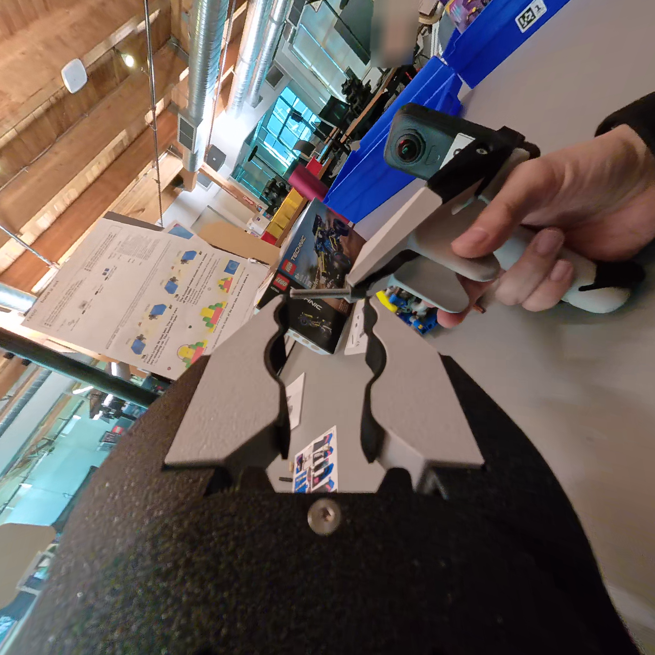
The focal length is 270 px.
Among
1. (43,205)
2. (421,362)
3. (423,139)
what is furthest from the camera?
(43,205)

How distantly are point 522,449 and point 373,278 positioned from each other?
0.352 feet

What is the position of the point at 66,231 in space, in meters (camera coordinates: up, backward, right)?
(1.518, -4.359, -4.147)

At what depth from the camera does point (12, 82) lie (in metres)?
2.39

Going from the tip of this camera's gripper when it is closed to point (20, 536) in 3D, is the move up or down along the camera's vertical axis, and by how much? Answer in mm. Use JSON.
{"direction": "down", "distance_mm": 981}

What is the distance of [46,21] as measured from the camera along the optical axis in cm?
253.2

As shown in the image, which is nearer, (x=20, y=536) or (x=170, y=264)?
(x=170, y=264)

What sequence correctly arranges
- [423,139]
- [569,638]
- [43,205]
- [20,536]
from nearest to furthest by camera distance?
1. [569,638]
2. [423,139]
3. [20,536]
4. [43,205]

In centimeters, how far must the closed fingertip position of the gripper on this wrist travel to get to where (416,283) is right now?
5.7

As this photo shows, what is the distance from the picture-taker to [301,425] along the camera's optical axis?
1.306 ft

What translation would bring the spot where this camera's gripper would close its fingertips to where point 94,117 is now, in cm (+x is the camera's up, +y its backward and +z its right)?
(278.6, -350.6, -310.5)

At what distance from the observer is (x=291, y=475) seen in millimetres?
351

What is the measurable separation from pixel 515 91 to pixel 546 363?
18.18 inches

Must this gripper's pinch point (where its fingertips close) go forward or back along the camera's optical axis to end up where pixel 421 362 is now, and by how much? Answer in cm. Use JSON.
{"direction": "back", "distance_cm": 6.1}

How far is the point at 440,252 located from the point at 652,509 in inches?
5.64

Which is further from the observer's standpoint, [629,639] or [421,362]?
[421,362]

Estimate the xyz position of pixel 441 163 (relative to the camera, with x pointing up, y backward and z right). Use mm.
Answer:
(131, -219, 91)

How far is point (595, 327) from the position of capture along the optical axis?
0.17 metres

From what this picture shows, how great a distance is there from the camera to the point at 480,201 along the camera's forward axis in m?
0.16

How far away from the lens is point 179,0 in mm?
3695

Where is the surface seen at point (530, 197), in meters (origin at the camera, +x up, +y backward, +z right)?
(0.065, -0.138, 0.102)

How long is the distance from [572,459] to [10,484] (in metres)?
7.27

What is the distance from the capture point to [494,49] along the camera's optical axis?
570mm

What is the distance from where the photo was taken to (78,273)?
0.58 meters

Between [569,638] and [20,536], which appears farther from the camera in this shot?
[20,536]

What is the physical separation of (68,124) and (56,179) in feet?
2.42

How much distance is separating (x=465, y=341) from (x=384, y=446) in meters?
0.20
